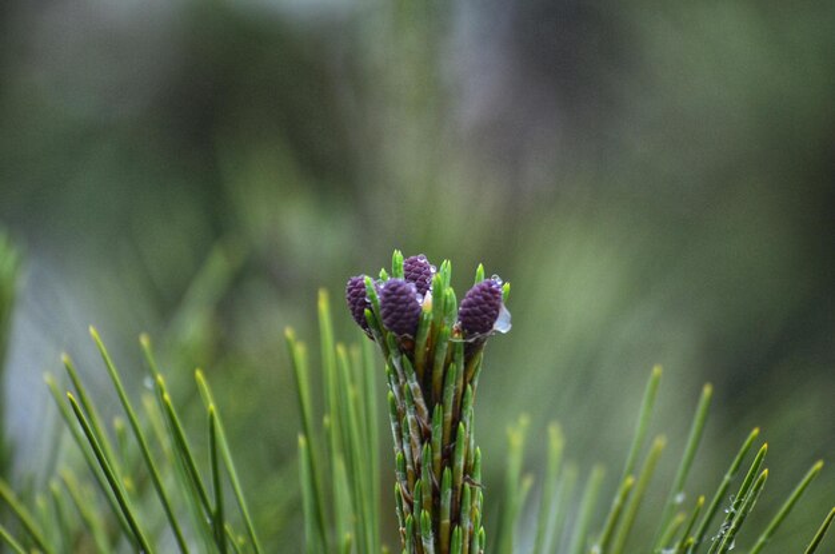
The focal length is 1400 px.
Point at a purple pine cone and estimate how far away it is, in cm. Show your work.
Location: (358, 301)
Opposite edges: (354, 277), (368, 335)
Size in pixels = √((368 - 354)² + (335 - 277)²) = 60 px
True size ≈ 1.2 cm
Depth = focal length · true size / size in pixels = 1400 · 1.2 / 60 = 28.0 cm
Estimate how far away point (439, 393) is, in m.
0.28
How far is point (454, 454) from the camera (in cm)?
28.4
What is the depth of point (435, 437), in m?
0.28
